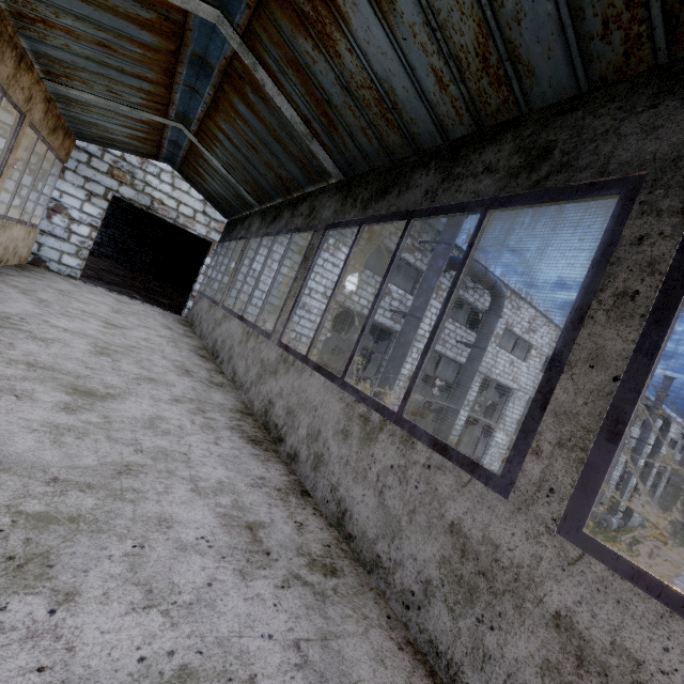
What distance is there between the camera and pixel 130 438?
2299 millimetres

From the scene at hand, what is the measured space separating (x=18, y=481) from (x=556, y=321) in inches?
831

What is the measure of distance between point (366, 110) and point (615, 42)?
5.94 feet

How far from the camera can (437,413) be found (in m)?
16.8

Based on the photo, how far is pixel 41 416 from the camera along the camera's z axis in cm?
213

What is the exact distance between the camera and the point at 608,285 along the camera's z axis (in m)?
1.44

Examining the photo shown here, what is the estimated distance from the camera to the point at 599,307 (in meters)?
1.45

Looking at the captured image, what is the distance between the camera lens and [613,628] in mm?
1106

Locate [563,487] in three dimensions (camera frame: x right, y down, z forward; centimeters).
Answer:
(87, 57, 134)

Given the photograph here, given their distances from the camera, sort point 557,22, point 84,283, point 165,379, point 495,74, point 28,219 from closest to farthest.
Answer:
point 557,22
point 495,74
point 165,379
point 28,219
point 84,283

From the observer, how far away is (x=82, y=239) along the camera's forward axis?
7914mm

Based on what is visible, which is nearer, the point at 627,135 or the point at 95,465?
the point at 627,135

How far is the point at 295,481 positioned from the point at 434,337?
156cm

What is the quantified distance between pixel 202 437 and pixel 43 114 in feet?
20.2

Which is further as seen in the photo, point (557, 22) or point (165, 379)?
point (165, 379)

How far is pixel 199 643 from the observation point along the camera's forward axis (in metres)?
1.19

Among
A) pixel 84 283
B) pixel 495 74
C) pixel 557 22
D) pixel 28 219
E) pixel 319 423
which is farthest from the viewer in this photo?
pixel 84 283

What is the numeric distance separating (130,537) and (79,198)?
29.4 ft

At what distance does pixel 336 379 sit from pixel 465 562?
1563 millimetres

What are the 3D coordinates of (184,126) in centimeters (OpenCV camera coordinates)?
(-265, -362, 575)

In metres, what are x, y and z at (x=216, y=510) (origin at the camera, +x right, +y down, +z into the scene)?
(-0.71, 0.95, 1.93)

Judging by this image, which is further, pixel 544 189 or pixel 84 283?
pixel 84 283

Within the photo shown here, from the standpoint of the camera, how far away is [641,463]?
31.0 m
